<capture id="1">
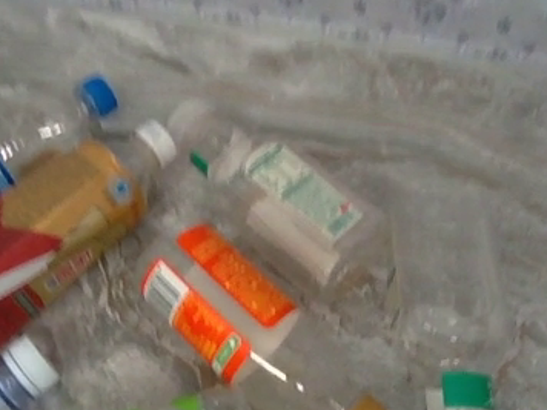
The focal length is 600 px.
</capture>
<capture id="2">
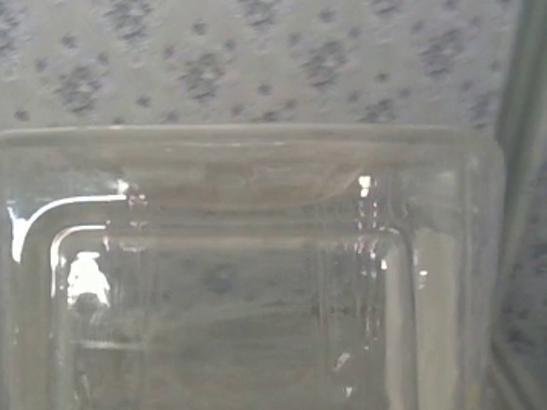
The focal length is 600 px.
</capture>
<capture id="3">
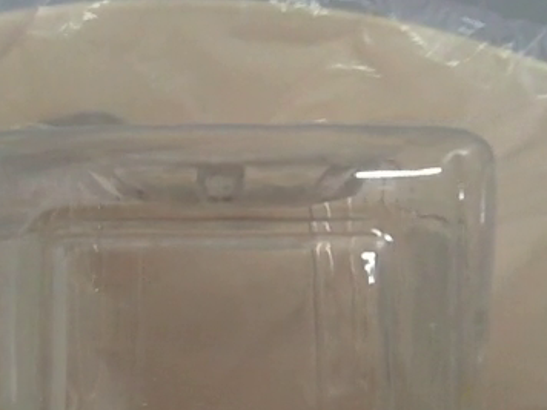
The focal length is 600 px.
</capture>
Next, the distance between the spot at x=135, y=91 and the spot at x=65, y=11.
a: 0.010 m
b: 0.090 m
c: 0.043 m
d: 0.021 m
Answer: d
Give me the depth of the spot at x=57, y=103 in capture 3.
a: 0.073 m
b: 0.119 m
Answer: b
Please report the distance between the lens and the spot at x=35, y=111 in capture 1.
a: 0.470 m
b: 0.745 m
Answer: a
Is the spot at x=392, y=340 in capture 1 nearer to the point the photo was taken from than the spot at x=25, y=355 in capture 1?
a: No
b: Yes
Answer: a
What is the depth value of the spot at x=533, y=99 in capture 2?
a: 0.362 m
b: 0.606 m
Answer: b
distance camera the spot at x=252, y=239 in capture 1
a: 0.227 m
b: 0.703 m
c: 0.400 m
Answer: c
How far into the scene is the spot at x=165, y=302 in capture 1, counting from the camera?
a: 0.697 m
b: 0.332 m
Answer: b
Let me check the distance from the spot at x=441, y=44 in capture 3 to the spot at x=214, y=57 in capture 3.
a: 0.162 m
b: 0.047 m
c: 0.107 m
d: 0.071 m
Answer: b
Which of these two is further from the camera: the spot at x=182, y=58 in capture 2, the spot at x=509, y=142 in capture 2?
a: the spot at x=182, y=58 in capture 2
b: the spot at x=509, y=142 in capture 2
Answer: b
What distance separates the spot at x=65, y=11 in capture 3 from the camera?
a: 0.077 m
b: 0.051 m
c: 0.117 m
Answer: c
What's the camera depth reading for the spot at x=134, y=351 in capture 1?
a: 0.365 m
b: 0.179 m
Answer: a
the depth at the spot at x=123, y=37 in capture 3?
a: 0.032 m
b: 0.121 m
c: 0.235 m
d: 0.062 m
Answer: b
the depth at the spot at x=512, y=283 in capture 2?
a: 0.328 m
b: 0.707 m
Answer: b
